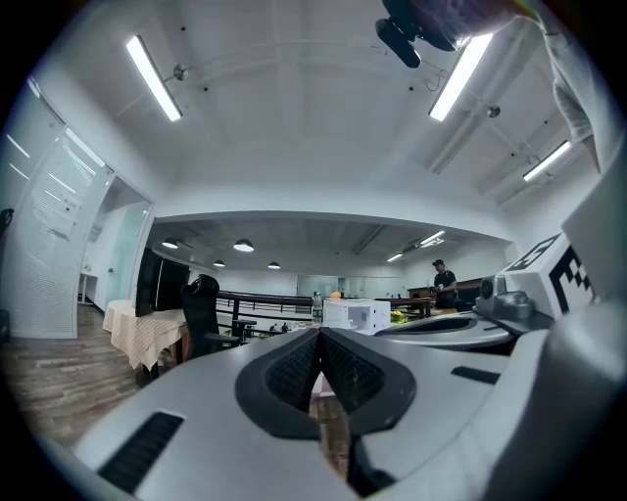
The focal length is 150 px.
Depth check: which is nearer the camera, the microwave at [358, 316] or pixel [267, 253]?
The microwave at [358, 316]
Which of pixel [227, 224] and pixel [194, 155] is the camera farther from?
Pixel [227, 224]
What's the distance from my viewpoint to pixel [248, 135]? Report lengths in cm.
214 cm
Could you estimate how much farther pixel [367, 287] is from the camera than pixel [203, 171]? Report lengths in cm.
310 cm
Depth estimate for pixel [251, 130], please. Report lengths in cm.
206 cm
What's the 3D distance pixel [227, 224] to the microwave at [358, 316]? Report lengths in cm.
457 cm
